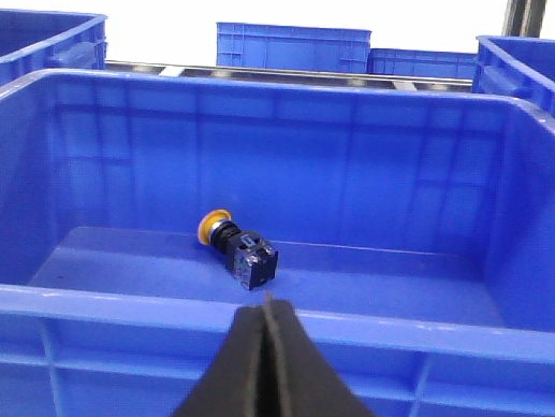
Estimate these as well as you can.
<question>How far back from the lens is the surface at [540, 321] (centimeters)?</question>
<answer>38 cm</answer>
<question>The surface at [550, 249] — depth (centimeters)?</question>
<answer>38 cm</answer>
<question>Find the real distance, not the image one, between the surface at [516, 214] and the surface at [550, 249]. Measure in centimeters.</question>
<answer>6 cm</answer>
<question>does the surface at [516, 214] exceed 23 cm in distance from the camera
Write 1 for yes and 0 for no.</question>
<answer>1</answer>
